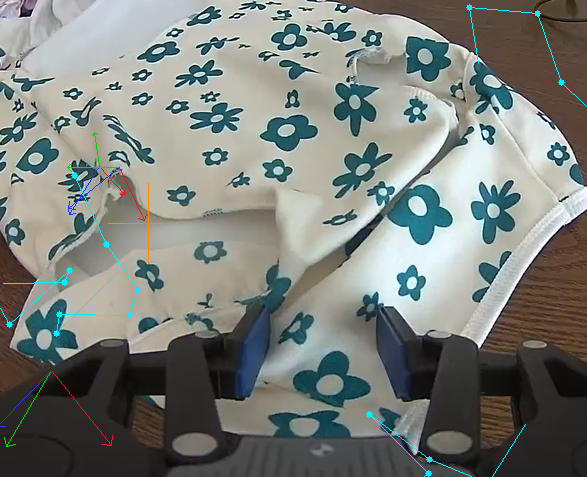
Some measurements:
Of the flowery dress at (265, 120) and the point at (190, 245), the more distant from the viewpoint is the flowery dress at (265, 120).
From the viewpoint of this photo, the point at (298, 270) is 0.154 meters away.
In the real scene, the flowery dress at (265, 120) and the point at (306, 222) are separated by 0.097 meters, point to point.
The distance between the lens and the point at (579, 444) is 0.049 meters.
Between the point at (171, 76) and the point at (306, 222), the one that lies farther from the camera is the point at (171, 76).
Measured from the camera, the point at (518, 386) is 0.074 meters away.
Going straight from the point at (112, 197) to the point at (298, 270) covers 0.106 meters.
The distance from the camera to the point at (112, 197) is 0.201 meters.
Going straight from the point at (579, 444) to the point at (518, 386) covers 0.025 meters.
